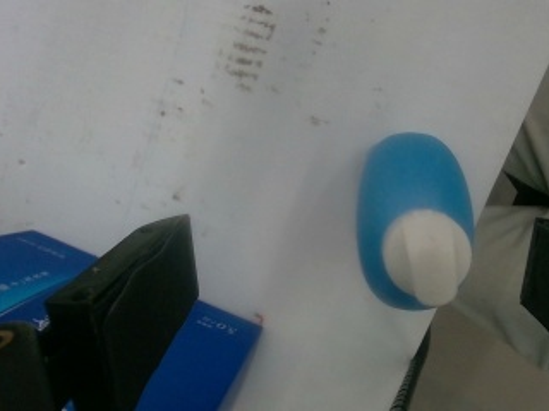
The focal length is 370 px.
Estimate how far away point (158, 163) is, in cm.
33.9
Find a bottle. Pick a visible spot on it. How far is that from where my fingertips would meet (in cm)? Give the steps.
Where the fingertips would meet: pixel (353, 230), depth ~ 11.4 cm
Bottle: pixel (416, 225), depth ~ 14.2 cm
Forward = object depth - fingertip depth = 14.2 - 11.4 = 2.8 cm
Right of the fingertips ~ 2.6 cm
Down from the fingertips ~ 0.0 cm
Total distance = sqrt(forward**2 + right**2 + down**2) = sqrt(2.8**2 + 2.6**2 + 0.0**2) = 3.8 cm
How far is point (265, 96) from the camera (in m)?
0.32
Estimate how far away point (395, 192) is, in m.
0.16
